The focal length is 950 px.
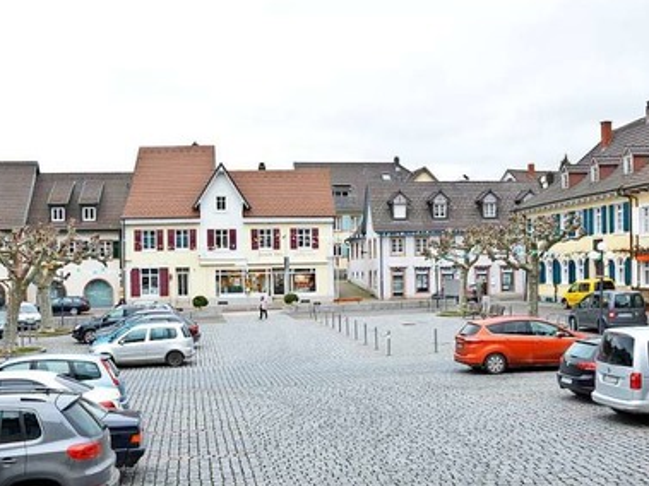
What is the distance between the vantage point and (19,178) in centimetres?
7534

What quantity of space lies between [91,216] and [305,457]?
61.7 meters

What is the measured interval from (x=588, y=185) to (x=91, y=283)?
36.2 meters

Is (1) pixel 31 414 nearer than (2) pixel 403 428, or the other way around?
(1) pixel 31 414

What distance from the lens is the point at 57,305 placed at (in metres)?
61.6

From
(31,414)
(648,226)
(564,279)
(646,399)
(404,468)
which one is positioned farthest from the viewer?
(564,279)

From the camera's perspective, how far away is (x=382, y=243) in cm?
7803

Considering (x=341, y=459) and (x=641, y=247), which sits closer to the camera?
(x=341, y=459)

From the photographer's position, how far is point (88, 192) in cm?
7394

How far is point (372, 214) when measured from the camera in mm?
78815

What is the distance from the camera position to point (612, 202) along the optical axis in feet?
185

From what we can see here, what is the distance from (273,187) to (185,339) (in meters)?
43.0

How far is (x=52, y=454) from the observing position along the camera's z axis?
9972 mm

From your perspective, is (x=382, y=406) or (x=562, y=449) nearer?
(x=562, y=449)

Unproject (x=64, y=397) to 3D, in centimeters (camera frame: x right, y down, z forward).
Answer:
(-305, 182, 1091)

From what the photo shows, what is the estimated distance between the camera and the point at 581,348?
824 inches

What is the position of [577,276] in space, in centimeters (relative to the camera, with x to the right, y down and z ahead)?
(1632, 218, 6252)

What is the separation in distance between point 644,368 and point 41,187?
216 ft

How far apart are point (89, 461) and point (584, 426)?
10.3 m

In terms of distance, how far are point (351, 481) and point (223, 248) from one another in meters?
57.9

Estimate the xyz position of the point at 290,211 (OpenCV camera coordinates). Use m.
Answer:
(-2.58, -2.36, 71.18)

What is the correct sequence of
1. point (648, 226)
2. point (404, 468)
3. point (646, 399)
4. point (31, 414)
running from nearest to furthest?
1. point (31, 414)
2. point (404, 468)
3. point (646, 399)
4. point (648, 226)

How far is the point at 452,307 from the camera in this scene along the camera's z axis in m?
63.0
